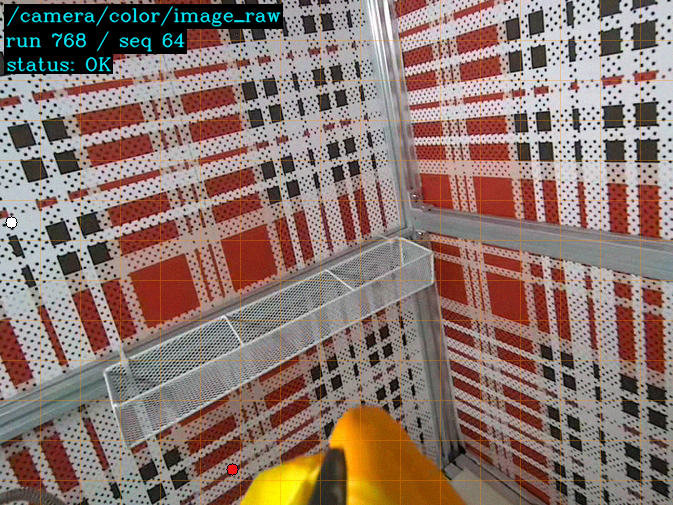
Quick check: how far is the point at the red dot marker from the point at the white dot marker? 42.5 cm
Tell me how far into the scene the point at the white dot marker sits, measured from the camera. 48.1 cm
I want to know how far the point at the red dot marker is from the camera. 67.2 cm
